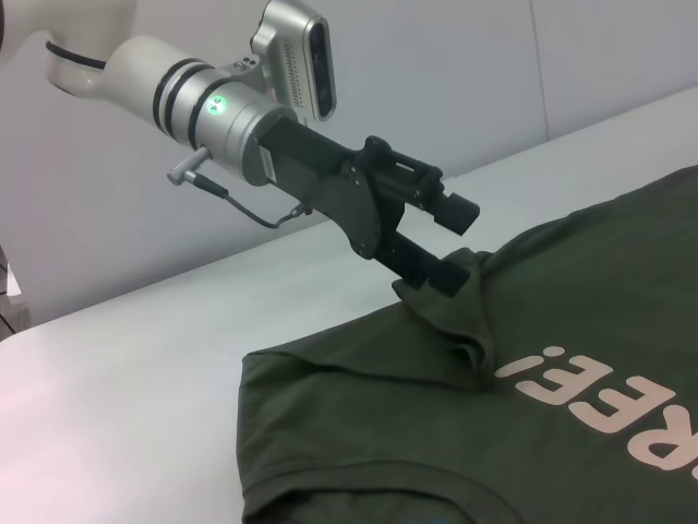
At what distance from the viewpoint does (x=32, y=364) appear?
65.4 cm

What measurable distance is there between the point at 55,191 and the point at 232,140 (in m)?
0.448

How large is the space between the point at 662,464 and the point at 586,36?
862 millimetres

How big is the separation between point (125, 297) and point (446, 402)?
501 millimetres

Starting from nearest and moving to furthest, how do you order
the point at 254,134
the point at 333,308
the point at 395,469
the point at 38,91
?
the point at 395,469
the point at 254,134
the point at 333,308
the point at 38,91

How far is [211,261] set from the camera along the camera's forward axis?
2.876 feet

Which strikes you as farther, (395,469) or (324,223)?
(324,223)

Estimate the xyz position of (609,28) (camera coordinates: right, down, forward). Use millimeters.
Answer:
(395, -367, 1040)

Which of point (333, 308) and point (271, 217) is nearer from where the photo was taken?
point (333, 308)

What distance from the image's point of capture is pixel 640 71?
1.083 meters

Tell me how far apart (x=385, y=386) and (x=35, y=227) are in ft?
1.763

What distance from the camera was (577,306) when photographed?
1.610ft

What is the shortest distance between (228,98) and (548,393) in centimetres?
27.5

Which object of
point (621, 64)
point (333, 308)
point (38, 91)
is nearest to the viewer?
point (333, 308)

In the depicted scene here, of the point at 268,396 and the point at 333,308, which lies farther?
the point at 333,308

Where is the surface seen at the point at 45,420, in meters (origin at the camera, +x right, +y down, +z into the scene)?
(-0.247, 0.125, 0.531)

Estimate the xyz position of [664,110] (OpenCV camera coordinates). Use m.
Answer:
(0.474, -0.235, 1.024)

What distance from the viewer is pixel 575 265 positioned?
0.558 metres

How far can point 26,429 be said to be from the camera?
1.718ft

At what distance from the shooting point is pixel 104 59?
1.510 feet

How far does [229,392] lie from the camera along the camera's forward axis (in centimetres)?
50.3

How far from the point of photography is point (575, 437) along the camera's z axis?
35.3 centimetres

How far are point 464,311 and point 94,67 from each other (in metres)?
0.324
